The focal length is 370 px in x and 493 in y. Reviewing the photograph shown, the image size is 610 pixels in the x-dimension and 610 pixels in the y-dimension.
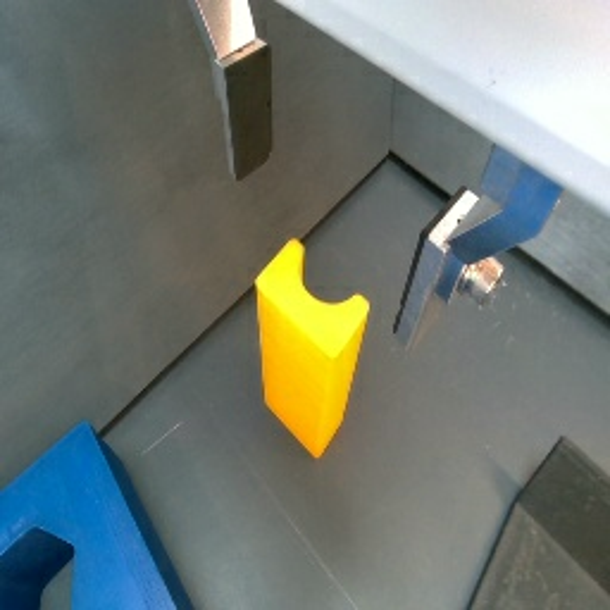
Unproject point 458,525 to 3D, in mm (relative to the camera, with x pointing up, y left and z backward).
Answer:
(-100, -98, -226)

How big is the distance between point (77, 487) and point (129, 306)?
0.295 ft

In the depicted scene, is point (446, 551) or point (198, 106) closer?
point (446, 551)

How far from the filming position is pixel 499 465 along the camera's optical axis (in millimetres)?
243

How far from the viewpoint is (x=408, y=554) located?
8.59 inches

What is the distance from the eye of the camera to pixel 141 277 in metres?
0.244

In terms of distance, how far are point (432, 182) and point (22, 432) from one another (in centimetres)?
34.6

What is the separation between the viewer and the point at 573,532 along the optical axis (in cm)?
21.2

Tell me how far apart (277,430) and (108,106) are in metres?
0.187

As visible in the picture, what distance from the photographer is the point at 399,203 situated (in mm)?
347

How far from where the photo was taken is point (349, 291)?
301mm

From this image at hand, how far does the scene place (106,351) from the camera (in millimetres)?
235

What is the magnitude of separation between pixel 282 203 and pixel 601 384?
0.259 m

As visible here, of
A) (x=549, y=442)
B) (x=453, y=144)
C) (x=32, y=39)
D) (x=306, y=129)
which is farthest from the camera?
(x=453, y=144)

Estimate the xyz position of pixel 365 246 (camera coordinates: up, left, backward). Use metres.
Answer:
(0.039, -0.058, -0.322)

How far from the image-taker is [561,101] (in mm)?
60

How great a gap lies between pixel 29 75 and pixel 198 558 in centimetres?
22.6

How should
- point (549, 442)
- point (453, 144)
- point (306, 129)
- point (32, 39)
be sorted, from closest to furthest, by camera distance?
point (32, 39), point (549, 442), point (306, 129), point (453, 144)

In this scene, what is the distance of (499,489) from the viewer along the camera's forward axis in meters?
0.236

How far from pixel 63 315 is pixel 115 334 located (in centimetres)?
3.0

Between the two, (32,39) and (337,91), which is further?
(337,91)

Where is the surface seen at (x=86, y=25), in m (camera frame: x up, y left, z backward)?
(0.126, 0.125, -0.220)

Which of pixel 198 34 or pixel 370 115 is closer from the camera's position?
pixel 198 34
